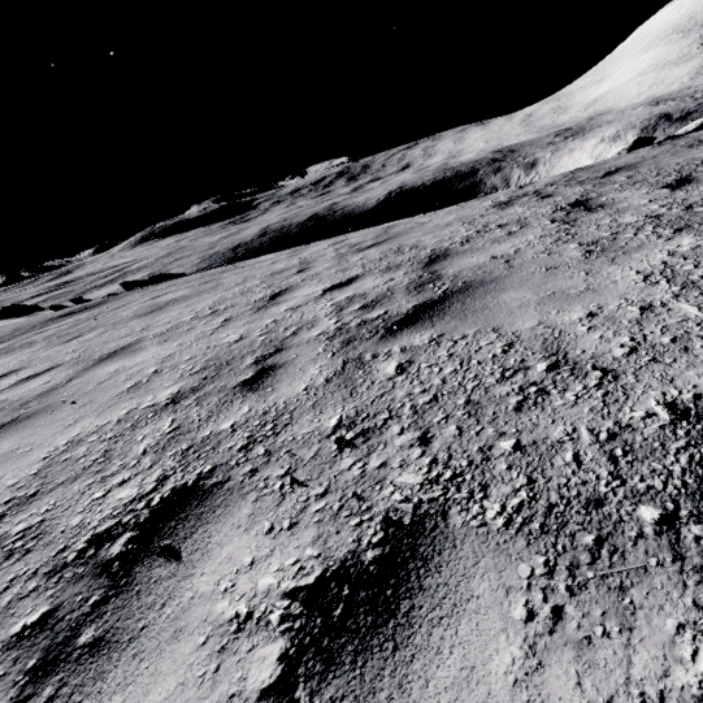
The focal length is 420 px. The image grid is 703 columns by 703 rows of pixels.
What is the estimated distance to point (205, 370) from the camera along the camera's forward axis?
11.6ft

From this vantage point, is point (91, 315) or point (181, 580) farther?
point (91, 315)

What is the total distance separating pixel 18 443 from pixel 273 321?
7.63ft

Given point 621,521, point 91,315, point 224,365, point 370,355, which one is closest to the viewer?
point 621,521

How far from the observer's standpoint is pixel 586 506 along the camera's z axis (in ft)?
4.23

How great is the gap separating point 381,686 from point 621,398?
1.38 meters

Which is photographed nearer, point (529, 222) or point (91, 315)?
point (529, 222)

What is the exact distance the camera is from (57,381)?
476 cm

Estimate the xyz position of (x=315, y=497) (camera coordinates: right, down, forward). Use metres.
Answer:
(-0.15, 0.59, 1.70)

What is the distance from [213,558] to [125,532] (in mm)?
571

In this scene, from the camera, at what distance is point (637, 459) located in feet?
4.57

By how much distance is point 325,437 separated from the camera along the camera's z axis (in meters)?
2.07

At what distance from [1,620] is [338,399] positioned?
164 centimetres

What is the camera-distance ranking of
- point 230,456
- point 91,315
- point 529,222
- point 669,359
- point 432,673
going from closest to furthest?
point 432,673 → point 669,359 → point 230,456 → point 529,222 → point 91,315

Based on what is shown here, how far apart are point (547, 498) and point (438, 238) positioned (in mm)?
5114

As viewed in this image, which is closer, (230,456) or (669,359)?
(669,359)

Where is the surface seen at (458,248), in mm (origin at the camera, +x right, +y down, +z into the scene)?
(1292, -1244, 4991)

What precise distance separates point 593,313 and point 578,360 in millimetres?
571

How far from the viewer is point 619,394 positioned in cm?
172

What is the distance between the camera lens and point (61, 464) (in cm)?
269

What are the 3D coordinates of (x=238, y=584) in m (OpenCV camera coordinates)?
(-0.38, 0.78, 1.42)

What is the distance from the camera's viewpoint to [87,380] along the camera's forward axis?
442cm

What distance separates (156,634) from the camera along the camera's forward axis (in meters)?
1.33
